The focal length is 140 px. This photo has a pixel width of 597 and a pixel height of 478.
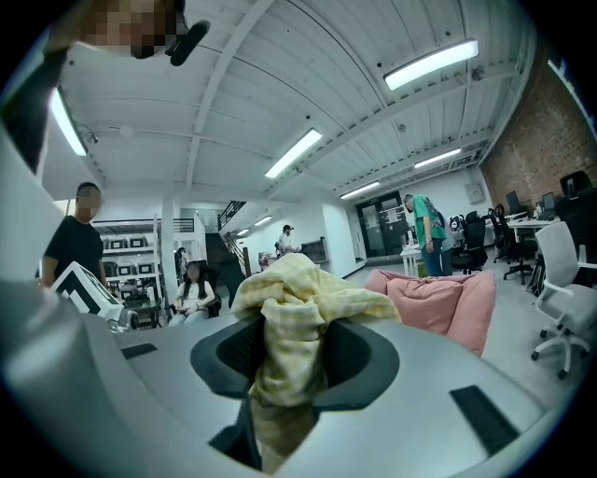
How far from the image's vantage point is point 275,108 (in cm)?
145.9

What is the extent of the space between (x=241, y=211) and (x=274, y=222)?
1371 millimetres

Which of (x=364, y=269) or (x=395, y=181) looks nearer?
(x=395, y=181)

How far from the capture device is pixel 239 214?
5.255 m

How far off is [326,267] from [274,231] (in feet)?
8.775

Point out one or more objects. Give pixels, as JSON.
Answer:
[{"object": "cloth", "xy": [289, 346]}]

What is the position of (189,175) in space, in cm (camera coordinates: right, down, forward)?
(-198.6, -111.3, 211.7)

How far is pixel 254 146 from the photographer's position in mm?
2054

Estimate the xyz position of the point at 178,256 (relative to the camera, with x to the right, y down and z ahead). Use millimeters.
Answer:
(-4505, 764, 4398)

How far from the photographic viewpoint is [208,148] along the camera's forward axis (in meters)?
1.863

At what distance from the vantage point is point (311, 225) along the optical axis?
4282 millimetres

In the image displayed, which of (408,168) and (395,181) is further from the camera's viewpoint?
(395,181)

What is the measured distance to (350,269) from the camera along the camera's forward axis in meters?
4.277

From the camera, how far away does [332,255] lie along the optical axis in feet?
12.626

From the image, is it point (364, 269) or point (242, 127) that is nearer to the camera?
point (242, 127)

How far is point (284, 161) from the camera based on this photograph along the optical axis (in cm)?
204.7

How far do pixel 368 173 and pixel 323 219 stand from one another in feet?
6.285

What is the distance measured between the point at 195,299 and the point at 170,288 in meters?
1.250
